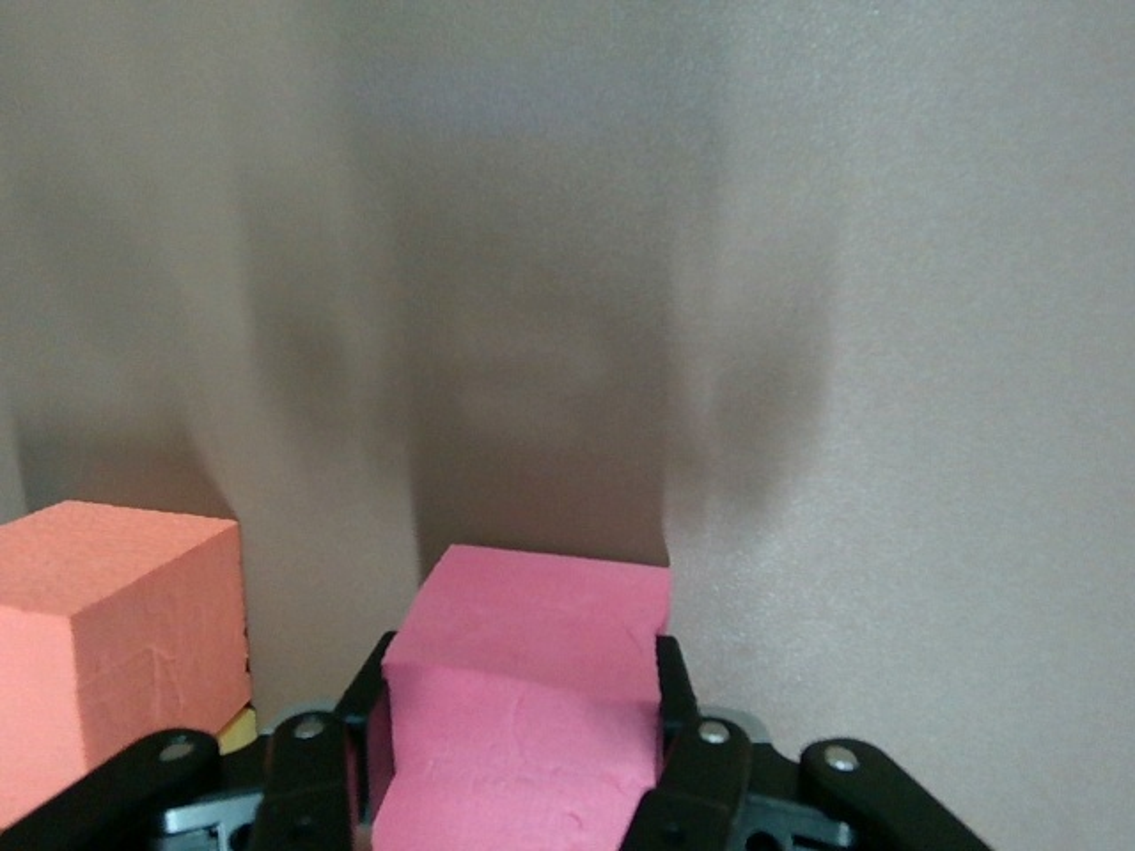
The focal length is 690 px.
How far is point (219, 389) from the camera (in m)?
0.192
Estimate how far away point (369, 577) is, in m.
0.199
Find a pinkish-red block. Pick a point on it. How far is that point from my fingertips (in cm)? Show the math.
Where the fingertips would meet: pixel (529, 692), depth ≈ 16.4 cm
Pinkish-red block: pixel (522, 669), depth ≈ 13.2 cm
Ahead = object depth − fingertip depth = 13.2 − 16.4 = -3.2 cm
Right of the fingertips ≈ 0.1 cm
Down from the fingertips ≈ -1.7 cm
Total distance = √(ahead² + right² + down²) = √((-3.2)² + 0.1² + (-1.7)²) = 3.6 cm
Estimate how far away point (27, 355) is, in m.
0.200
